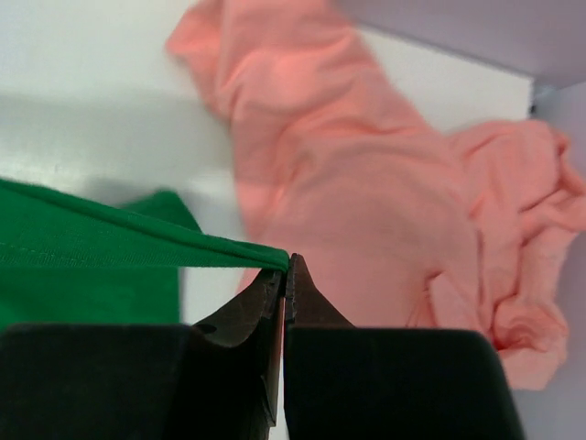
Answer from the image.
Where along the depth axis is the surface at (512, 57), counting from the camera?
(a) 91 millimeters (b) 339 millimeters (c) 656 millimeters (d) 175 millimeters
(b) 339 millimeters

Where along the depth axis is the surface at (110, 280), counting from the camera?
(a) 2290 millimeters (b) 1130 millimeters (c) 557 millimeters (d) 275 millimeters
(d) 275 millimeters

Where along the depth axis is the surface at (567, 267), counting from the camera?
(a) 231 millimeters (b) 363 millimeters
(b) 363 millimeters

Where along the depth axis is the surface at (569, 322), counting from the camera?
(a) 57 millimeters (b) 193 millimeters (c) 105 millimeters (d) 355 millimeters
(d) 355 millimeters

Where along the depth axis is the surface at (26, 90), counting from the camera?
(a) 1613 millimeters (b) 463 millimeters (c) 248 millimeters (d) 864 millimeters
(c) 248 millimeters

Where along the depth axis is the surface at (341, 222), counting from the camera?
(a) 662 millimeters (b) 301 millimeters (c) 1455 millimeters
(b) 301 millimeters

